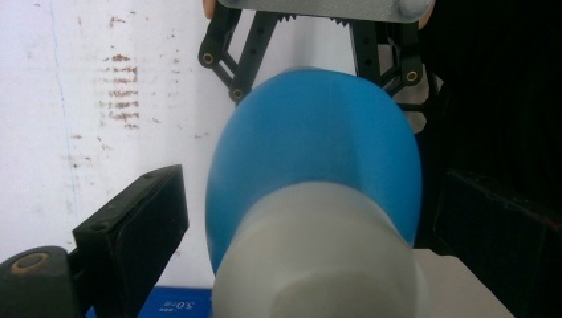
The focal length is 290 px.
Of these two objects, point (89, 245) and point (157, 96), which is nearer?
point (89, 245)

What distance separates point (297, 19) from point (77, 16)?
0.282 meters

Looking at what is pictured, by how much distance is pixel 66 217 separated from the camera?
0.434 meters

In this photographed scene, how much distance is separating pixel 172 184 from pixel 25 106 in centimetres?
44.8

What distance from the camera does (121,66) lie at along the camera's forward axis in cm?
38.2

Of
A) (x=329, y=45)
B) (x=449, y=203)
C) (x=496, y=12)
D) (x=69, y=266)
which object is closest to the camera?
(x=69, y=266)

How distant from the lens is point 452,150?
568 mm

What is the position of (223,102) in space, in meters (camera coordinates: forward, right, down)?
(0.395, -0.079, -0.078)

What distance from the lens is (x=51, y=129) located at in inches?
15.82

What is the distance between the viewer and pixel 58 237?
441 millimetres

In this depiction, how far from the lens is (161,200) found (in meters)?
0.082

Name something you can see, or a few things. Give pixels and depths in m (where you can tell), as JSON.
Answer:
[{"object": "blue shoulder", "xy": [318, 153]}, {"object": "white cap", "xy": [318, 264], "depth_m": 0.062}]

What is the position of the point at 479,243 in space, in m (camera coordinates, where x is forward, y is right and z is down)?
(0.079, 0.054, 0.023)

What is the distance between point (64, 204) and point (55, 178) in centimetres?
4.2

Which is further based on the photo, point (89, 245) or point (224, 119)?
point (224, 119)

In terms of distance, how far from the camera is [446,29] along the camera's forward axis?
0.503 meters

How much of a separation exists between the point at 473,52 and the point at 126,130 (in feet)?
1.910

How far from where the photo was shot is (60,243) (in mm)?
443
